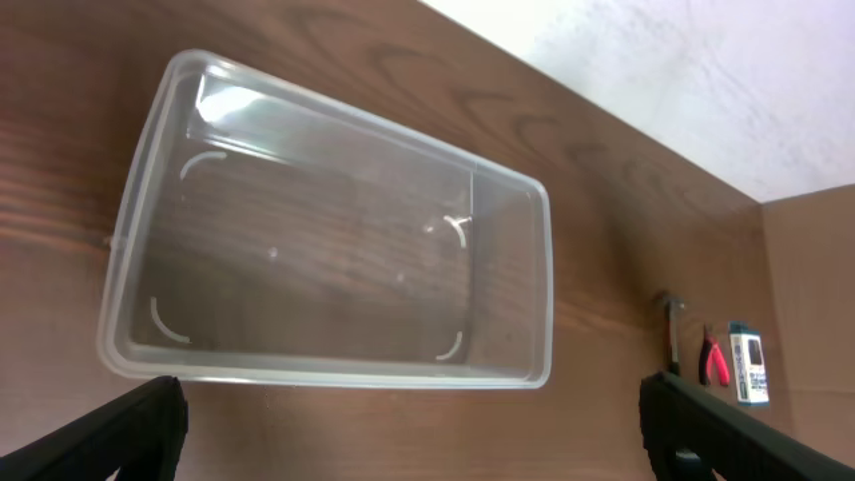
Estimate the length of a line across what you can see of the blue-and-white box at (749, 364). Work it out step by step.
Physical span ~ 14.1 cm
Edge pixels: (744, 323), (754, 404)
Span in pixels = sqrt((754 - 744)**2 + (404 - 323)**2) = 82 px
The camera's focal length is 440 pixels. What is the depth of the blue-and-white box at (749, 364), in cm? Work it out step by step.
Depth = focal length * physical span / span in pixels = 440 * 14.1 / 82 = 75.7 cm
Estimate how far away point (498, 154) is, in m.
0.531
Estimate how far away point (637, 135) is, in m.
0.737
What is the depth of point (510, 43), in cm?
55.0
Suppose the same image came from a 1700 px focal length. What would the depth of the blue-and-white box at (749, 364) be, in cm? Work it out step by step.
Depth = focal length * physical span / span in pixels = 1700 * 14.1 / 82 = 292.3 cm
